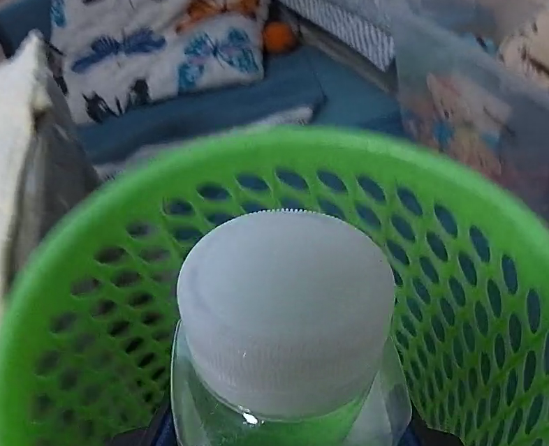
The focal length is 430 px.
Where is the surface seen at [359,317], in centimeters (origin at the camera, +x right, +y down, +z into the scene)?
(1.5, 1.6, 7.3)

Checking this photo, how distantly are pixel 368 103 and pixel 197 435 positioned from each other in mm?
856

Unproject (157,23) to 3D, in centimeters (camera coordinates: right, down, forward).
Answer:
(-29.7, -52.0, 99.5)

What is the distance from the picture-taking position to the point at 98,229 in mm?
215

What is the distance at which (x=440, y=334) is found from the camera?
26.7 cm

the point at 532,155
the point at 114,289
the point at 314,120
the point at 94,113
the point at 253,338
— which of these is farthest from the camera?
the point at 94,113

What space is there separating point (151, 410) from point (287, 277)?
0.242 m

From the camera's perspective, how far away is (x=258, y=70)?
99.3 centimetres

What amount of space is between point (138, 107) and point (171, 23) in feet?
0.785

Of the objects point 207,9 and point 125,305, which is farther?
point 207,9

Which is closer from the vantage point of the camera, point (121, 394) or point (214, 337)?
point (214, 337)

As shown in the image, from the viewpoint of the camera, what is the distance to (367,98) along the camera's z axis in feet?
2.871

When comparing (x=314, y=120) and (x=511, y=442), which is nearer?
(x=511, y=442)

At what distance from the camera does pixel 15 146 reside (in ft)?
1.037

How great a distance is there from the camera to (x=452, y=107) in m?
0.587

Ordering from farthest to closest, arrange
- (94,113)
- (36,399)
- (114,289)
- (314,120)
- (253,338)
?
(94,113) → (314,120) → (114,289) → (36,399) → (253,338)

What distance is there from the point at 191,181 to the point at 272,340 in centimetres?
18.5

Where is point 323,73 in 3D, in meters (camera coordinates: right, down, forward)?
(0.114, -0.358, 0.981)

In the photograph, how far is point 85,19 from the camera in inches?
37.89

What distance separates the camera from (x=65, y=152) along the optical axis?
1.290 feet

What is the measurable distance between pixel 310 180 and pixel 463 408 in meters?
0.180

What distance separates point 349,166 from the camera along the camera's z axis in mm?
245

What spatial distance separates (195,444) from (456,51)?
21.85 inches
